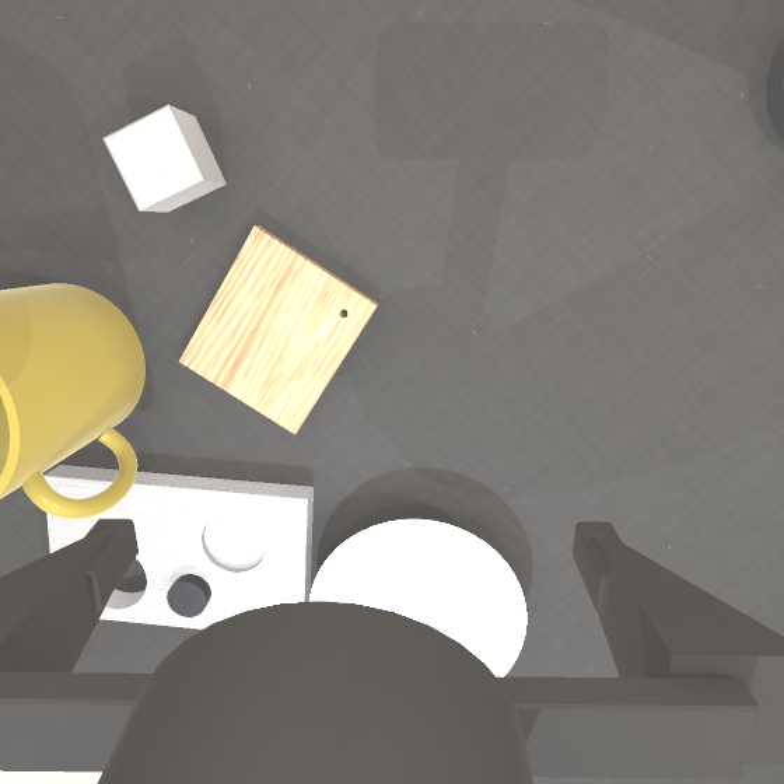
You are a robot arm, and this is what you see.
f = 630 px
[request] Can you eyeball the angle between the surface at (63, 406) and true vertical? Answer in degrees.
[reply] 0
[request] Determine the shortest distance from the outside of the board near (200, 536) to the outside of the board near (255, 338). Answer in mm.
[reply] 37
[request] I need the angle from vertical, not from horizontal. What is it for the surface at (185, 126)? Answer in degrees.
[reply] 1
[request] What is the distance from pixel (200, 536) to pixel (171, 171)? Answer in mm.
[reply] 215
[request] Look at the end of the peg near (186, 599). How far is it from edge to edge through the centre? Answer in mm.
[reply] 25
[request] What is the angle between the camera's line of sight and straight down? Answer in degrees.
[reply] 15
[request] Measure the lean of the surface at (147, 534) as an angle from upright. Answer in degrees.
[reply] 90
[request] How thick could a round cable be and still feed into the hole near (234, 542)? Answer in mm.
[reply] 41
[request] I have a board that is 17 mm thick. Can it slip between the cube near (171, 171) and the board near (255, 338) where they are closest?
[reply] Yes
